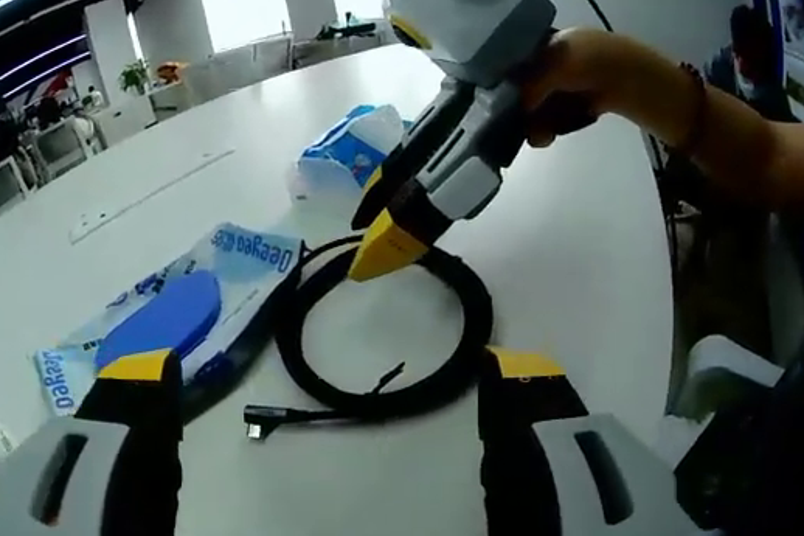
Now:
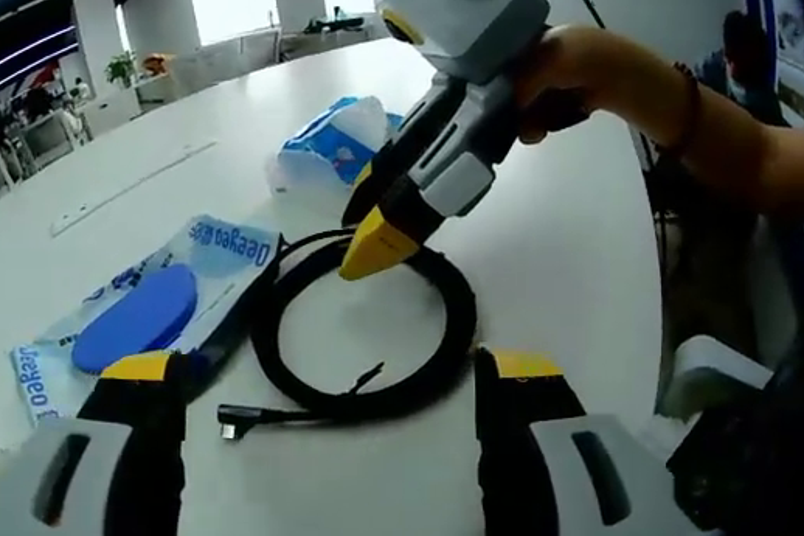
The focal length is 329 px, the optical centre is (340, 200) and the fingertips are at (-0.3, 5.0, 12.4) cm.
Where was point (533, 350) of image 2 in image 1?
[541, 351]
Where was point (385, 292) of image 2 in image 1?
[401, 294]
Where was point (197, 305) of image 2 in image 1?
[222, 310]
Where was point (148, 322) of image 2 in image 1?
[173, 327]
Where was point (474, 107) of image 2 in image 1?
[481, 111]
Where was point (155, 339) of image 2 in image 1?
[181, 343]
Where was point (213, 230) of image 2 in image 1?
[235, 237]
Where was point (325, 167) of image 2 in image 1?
[344, 174]
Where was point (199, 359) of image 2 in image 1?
[224, 362]
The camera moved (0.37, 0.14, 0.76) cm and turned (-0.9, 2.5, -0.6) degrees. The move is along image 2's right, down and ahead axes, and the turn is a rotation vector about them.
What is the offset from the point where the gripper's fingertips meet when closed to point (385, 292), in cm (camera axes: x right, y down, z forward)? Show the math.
In image 1: (401, 294)
Lens distortion: small
Corrected for the turn = (401, 294) rotated by (0.9, -2.5, 0.6) degrees = (385, 288)
Shift in y = 288 − 292 = -4 px, too small to triangulate
Depth by eye ≈ 19.7 cm
Right of the camera ≈ 2.8 cm
Down from the camera ≈ 5.7 cm
Offset = (right, down, depth) − fingertips = (2.8, 5.7, 19.7) − (-0.3, 5.0, 12.4) = (3.1, 0.7, 7.3) cm
Is that point where the fingertips would close? no
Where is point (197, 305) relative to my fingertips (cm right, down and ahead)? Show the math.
In image 1: (222, 310)
Lens distortion: too large to triangulate
Depth by eye ≈ 18.7 cm
Right of the camera ≈ -9.1 cm
Down from the camera ≈ 6.6 cm
Offset = (right, down, depth) − fingertips = (-9.1, 6.6, 18.7) − (-0.3, 5.0, 12.4) = (-8.8, 1.6, 6.3) cm
Is that point where the fingertips would close? no
